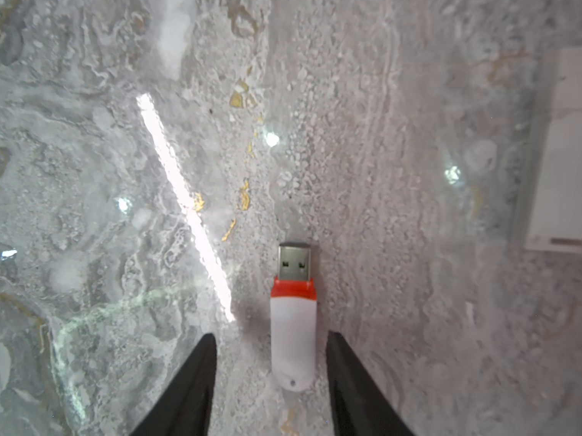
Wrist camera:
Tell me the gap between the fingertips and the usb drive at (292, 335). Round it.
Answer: 0.01 m
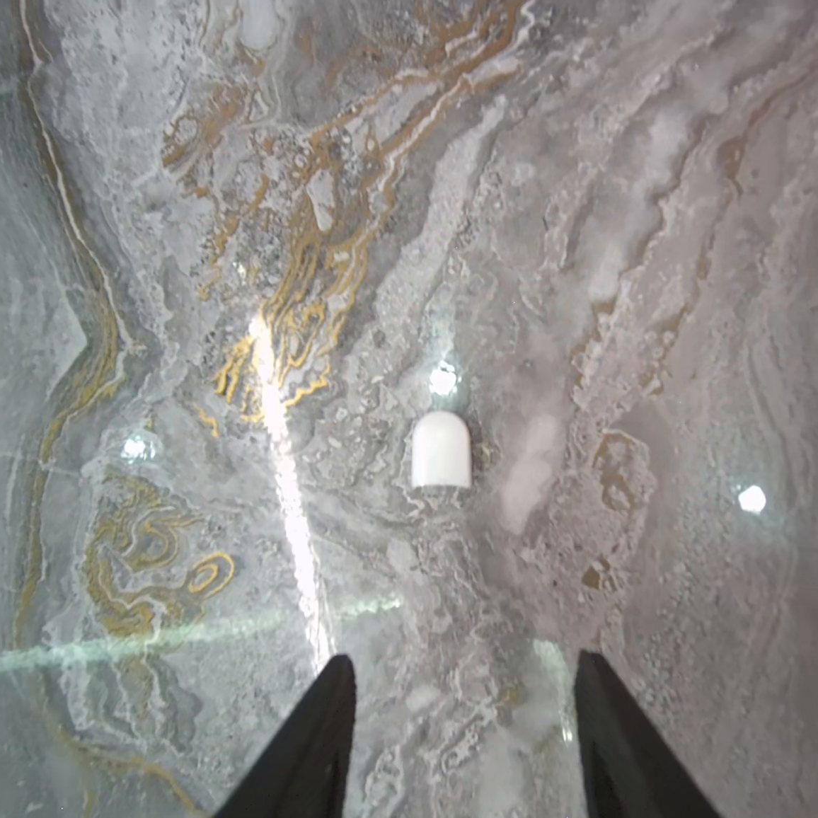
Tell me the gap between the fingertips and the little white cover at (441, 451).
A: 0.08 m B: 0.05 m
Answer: B
